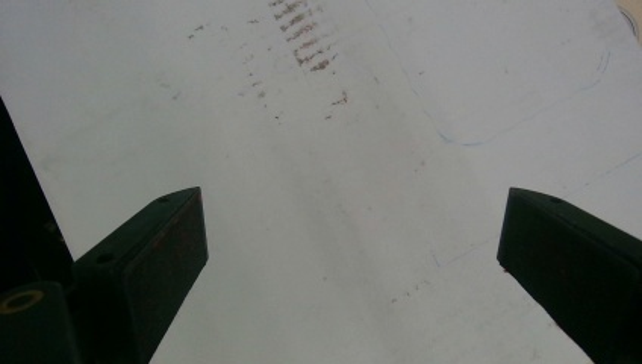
Along the viewing direction, how far away is point (429, 217)?
1: 82.8 centimeters
2: 47.0 centimeters
3: 145.9 centimeters
4: 26.6 centimeters
4
Calculate the distance from the white sheet at (227, 114) to point (117, 147).
1: 5.7 centimeters
2: 9.0 centimeters
2
please estimate depth for the white sheet at (227, 114)
1: 26.5 centimeters
2: 14.0 centimeters
3: 7.3 centimeters
1
How far away from the viewer does point (342, 240) sit?
1: 26.1 centimeters
2: 12.3 centimeters
1
How far does point (47, 238) sit from point (436, 102)?
1: 139.8 centimeters
2: 68.0 centimeters
3: 33.0 centimeters
3
Distance of point (117, 147) from the lens?
1: 114.4 centimeters
2: 25.8 centimeters
3: 54.4 centimeters
4: 240.6 centimeters
2
How far from the camera would you say point (436, 102) is?
1: 27.6 centimeters
2: 39.9 centimeters
1
Range to point (47, 238)?
1: 25.5 centimeters
2: 6.1 centimeters
3: 12.4 centimeters
4: 52.2 centimeters
1
